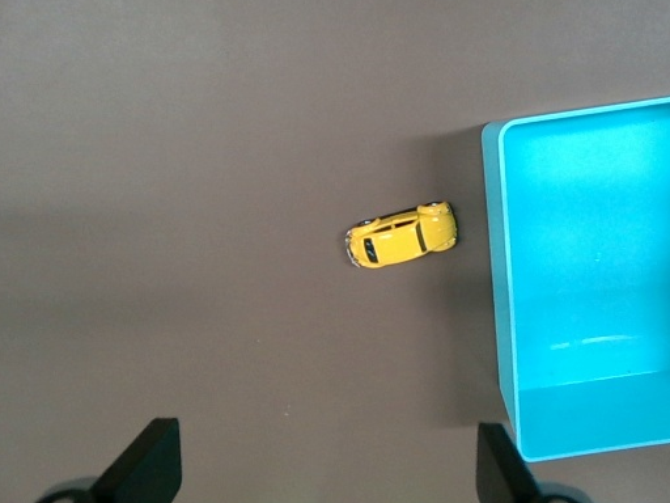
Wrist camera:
How wide do my fingers need to spread to hold the yellow beetle car (millimetres)? A rough figure will do. Use a full sentence.
The real width of the yellow beetle car is roughly 47 mm.
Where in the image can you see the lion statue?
This photo doesn't show any lion statue.
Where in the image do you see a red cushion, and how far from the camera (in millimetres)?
I can't tell, because I don't see any red cushion.
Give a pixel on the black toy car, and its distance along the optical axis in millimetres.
I can't answer that: there isn't a black toy car in the photo.
